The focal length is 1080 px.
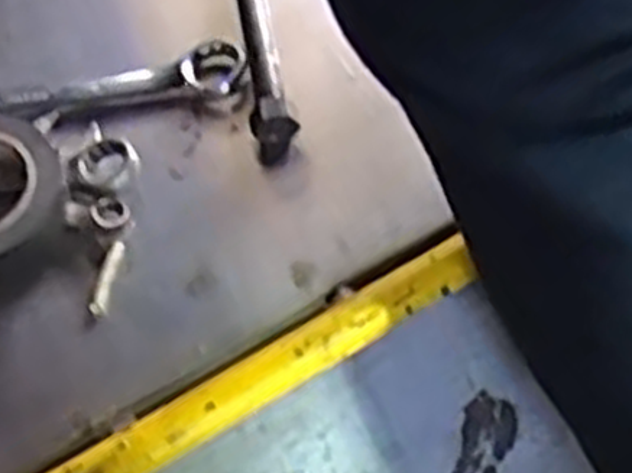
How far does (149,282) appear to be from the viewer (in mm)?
373

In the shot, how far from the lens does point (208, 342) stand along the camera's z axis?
361mm

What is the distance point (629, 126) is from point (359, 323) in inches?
4.39

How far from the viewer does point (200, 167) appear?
1.310 feet

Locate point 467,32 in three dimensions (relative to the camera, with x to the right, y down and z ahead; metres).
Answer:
(0.039, -0.052, 0.278)

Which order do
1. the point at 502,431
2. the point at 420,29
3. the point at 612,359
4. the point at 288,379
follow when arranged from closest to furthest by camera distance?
1. the point at 420,29
2. the point at 612,359
3. the point at 288,379
4. the point at 502,431

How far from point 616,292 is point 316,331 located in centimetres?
9.9

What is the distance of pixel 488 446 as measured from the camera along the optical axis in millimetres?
420

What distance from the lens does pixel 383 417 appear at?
39.8 cm

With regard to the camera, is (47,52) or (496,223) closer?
(496,223)

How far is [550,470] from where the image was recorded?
1.429 ft

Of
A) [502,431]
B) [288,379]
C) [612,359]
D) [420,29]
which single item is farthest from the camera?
[502,431]

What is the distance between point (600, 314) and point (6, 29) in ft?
0.863

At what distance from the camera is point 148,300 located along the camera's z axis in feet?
1.209

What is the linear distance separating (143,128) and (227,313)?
8.3cm

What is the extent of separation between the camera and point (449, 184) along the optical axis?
1.099 ft

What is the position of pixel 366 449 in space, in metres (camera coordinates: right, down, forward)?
(0.018, 0.078, 0.398)

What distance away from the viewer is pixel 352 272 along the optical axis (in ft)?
1.229

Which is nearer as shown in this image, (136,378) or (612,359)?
(612,359)

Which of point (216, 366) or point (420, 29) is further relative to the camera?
point (216, 366)

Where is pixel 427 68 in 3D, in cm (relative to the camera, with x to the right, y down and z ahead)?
(3.0, -4.5, 29.2)

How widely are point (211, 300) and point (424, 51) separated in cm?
12.6

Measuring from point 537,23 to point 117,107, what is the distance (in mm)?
187
